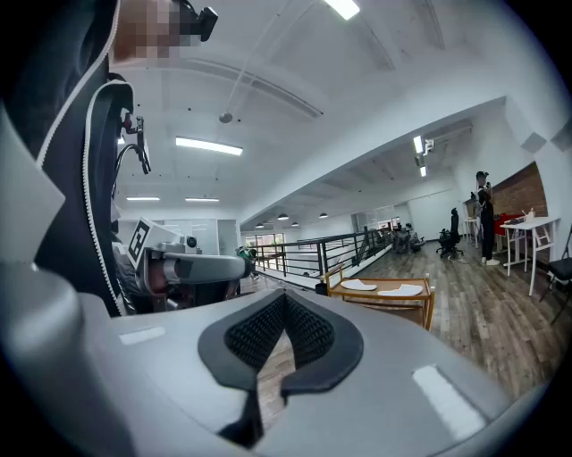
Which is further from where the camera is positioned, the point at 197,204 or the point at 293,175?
the point at 197,204

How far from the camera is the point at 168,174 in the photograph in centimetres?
356.6

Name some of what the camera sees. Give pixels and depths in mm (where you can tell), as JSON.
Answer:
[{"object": "plank floor", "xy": [500, 329]}, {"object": "wooden cart", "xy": [385, 297], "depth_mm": 605}, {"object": "white slipper", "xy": [358, 286], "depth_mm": 830}]

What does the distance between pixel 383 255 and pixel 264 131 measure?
5.43m

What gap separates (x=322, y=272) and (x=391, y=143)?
7.905 feet

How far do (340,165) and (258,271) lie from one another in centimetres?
405.8

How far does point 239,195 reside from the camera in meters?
6.02

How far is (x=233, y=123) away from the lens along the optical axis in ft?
7.88

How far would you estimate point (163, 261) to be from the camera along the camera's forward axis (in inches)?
4.78

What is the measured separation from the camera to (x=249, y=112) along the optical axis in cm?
219.6

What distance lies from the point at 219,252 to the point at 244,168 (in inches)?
142.27

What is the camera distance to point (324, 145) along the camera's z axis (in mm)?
2258

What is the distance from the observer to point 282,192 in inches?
131.55

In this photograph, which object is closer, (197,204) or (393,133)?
(393,133)

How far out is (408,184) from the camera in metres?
4.78

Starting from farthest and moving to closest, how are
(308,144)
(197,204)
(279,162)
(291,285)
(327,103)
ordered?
1. (197,204)
2. (279,162)
3. (291,285)
4. (308,144)
5. (327,103)

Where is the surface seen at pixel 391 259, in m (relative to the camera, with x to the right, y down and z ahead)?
(3.280, 1.168, 3.548)

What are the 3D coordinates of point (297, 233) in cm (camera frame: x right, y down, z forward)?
(52.6, 56.3, 678.4)
